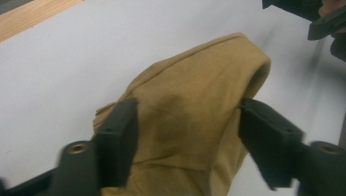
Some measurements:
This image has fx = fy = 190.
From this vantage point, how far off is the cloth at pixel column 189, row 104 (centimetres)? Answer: 9.5 centimetres
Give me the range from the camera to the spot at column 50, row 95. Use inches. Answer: 10.3 inches
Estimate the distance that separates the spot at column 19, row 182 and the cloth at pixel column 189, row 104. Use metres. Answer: 0.223 metres
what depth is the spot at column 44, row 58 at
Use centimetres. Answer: 29.6 centimetres
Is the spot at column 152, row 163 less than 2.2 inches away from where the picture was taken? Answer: Nope
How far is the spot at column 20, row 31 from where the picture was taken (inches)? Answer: 13.6 inches
